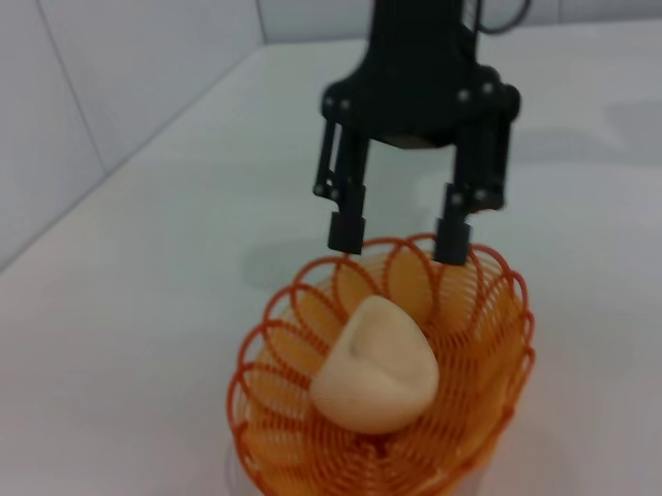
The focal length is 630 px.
Check whether the distance from the camera to the pastry seen at (374,364) is below 70 cm.
yes
Check whether the distance from the camera to the point at (123,215) is below 32 cm.
no
Check whether the distance from the camera to the basket seen at (478,364) is below 14 cm.
no
Check whether the distance from the camera to the point at (19,361) is below 30 cm.
no
Check whether the distance from the camera to the point at (292,135) is below 30 cm.
no
